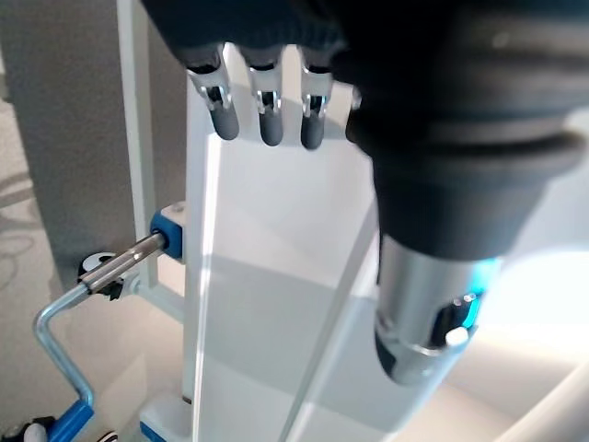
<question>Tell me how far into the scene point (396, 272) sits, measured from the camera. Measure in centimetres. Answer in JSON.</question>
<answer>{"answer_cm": 7}</answer>
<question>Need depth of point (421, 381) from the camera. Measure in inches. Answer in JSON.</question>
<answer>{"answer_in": 3}</answer>
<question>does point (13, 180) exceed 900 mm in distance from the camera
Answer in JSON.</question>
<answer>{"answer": false}</answer>
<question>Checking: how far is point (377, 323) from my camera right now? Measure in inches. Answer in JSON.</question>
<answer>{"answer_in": 3}</answer>
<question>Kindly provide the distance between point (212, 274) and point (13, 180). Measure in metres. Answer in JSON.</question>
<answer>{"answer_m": 0.44}</answer>
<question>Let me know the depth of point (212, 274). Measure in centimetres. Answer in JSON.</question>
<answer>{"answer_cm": 26}</answer>
